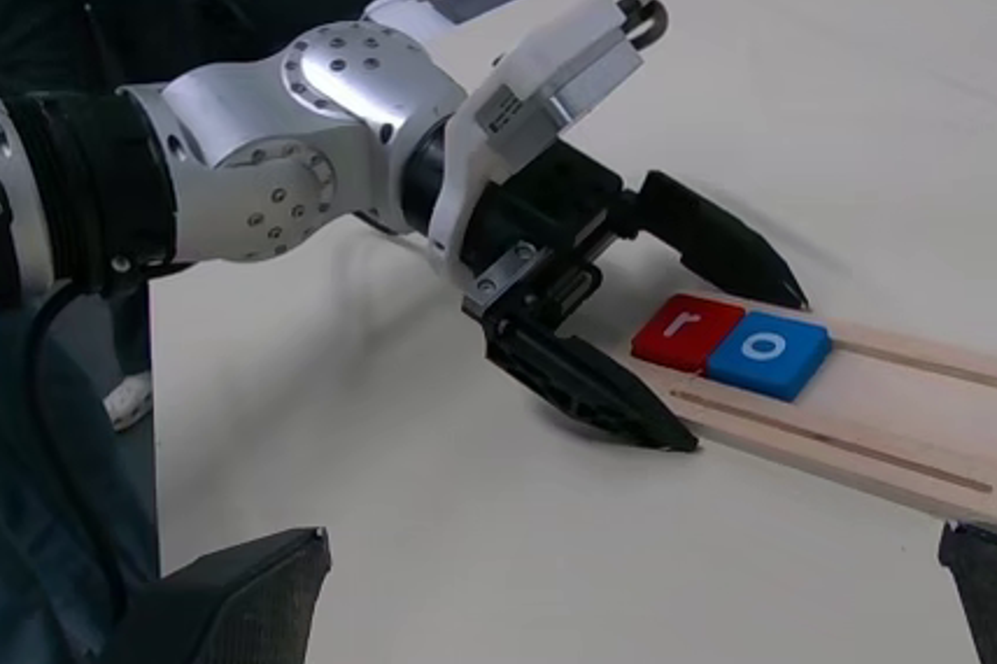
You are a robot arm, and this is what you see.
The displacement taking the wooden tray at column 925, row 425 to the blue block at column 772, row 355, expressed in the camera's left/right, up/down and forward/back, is 38 mm left, 24 mm up and 29 mm forward.
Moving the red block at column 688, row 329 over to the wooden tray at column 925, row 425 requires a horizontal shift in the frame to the right.
